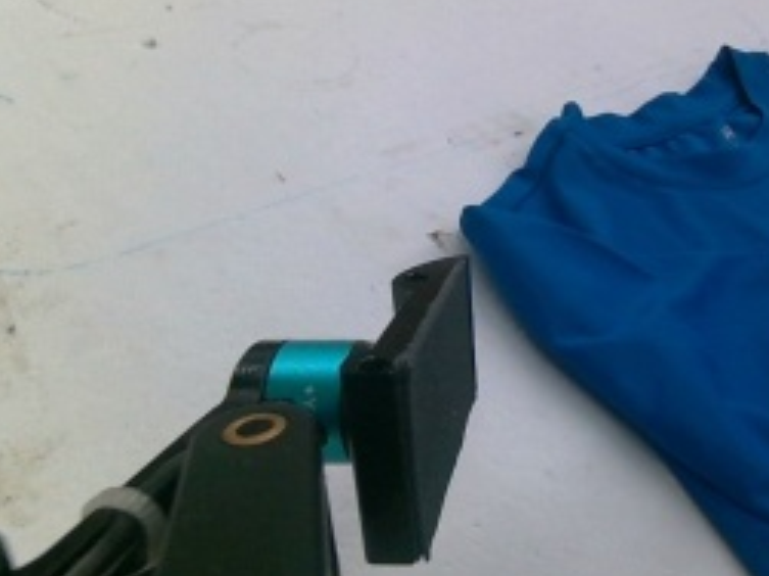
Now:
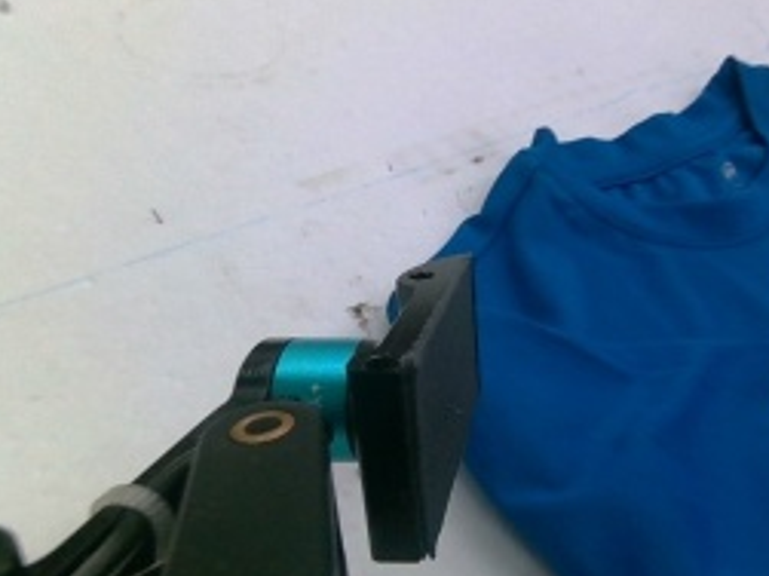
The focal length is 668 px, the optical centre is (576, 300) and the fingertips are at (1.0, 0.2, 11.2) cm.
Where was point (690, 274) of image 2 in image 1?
[698, 207]
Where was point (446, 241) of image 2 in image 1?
[497, 188]
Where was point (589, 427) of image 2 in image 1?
[620, 302]
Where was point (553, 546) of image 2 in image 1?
[593, 370]
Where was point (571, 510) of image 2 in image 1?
[608, 348]
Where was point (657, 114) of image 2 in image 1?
[664, 93]
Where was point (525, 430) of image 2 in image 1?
[569, 297]
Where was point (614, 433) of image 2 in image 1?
[640, 307]
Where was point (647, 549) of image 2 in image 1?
[670, 374]
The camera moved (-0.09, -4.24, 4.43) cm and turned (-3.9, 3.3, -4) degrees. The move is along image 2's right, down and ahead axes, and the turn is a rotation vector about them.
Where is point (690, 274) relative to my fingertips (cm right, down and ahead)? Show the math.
In image 1: (698, 207)
Lens distortion: small
Without the rotation = (698, 207) rotated by (3.9, -3.3, 4) degrees = (668, 169)
Shift in y = 169 - 274 = -105 px
Pixels from centre = 169 - 300 = -131 px
Depth = (focal length * move down - pixels from centre * move ahead) / shift = (668 * (-4.24) - (-131) * 4.43) / (-105) = (-2832.32 - (-580.33)) / (-105) = -2251.99 / (-105) = 21.4 cm
Right of the camera = (x - centre x) * depth / focal length = (690 - 576) * 21.4 / 668 = 3.7 cm
Down from the camera = (y - centre y) * depth / focal length = (274 - 300) * 21.4 / 668 = -0.8 cm
From the fingertips = (right, down, depth) - fingertips = (3.7, -0.8, 21.4) - (1.0, 0.2, 11.2) = (2.7, -1.0, 10.2) cm
Between the fingers? no
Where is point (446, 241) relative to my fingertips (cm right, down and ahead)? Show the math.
In image 1: (497, 188)
Lens distortion: small
Without the rotation = (497, 188) rotated by (3.9, -3.3, 4) degrees = (466, 133)
Shift in y = 133 - 241 = -108 px
Pixels from centre = 133 - 300 = -167 px
Depth = (focal length * move down - pixels from centre * move ahead) / shift = (668 * (-4.24) - (-167) * 4.43) / (-108) = (-2832.32 - (-739.81)) / (-108) = -2092.51 / (-108) = 19.4 cm
Right of the camera = (x - centre x) * depth / focal length = (446 - 576) * 19.4 / 668 = -3.8 cm
Down from the camera = (y - centre y) * depth / focal length = (241 - 300) * 19.4 / 668 = -1.7 cm
From the fingertips = (right, down, depth) - fingertips = (-3.8, -1.7, 19.4) - (1.0, 0.2, 11.2) = (-4.8, -1.9, 8.2) cm
Between the fingers? no
